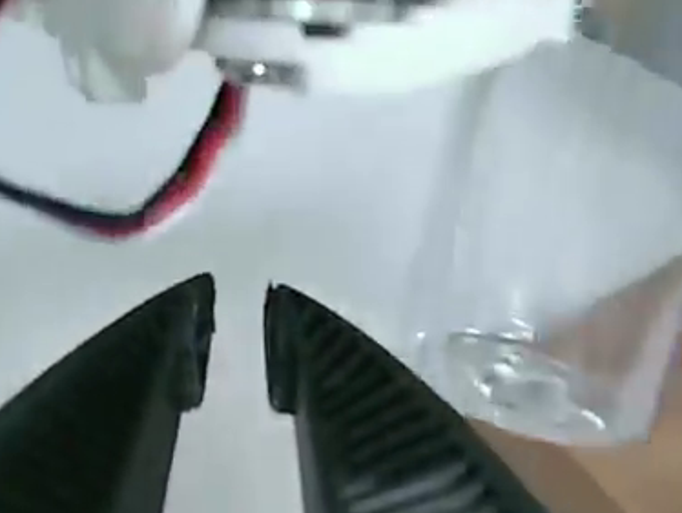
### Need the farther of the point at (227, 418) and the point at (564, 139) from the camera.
point at (564, 139)

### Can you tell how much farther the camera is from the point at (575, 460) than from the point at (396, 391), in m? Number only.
0.121

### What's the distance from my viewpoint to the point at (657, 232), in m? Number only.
0.396

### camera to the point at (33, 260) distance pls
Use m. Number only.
0.354

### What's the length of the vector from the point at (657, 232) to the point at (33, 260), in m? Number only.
0.285

